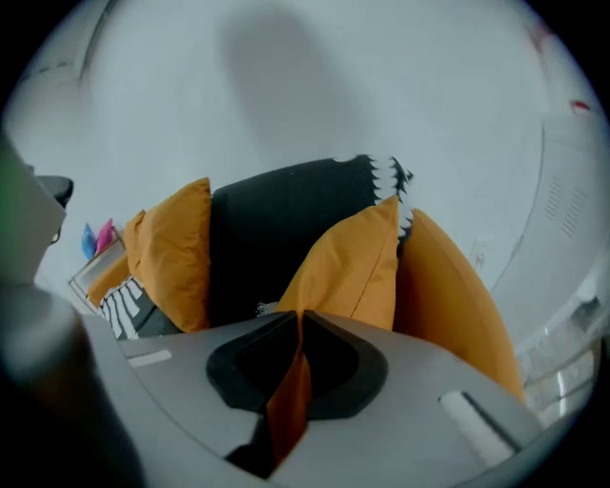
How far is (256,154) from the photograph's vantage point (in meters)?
0.310

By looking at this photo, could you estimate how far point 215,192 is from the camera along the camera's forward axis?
0.366 meters

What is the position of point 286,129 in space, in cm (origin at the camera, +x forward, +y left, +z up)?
(26.4, 4.1, 24.4)

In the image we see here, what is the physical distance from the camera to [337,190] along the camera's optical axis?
0.851 ft

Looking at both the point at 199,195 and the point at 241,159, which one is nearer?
the point at 199,195

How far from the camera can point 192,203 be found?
0.265 meters

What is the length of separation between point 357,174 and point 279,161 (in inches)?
7.15

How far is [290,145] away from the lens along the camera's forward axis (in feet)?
0.927

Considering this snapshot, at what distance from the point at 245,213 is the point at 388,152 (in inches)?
13.61

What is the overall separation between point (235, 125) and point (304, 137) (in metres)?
0.179

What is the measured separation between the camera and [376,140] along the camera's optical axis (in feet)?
0.778

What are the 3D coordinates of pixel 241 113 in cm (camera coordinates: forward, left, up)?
(25.6, 15.0, 30.1)

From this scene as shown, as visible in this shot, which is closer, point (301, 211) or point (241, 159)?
point (301, 211)

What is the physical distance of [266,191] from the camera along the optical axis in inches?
12.01

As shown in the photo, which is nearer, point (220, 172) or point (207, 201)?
point (207, 201)

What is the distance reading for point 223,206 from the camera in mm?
341

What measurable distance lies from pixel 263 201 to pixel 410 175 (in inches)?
12.72

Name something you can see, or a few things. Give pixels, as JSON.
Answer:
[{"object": "small orange cushion", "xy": [353, 273]}]
